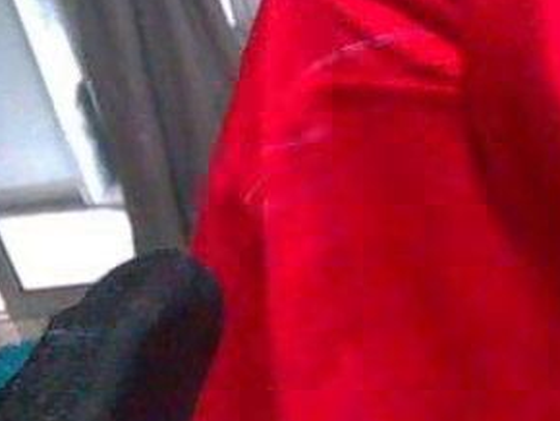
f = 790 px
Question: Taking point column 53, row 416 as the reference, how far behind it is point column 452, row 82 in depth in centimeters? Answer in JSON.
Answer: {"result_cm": 15.2}

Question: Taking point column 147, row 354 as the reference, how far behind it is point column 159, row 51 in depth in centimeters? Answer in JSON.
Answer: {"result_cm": 111.6}

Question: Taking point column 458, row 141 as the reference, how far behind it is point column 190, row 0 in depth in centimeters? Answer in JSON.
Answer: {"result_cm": 94.2}

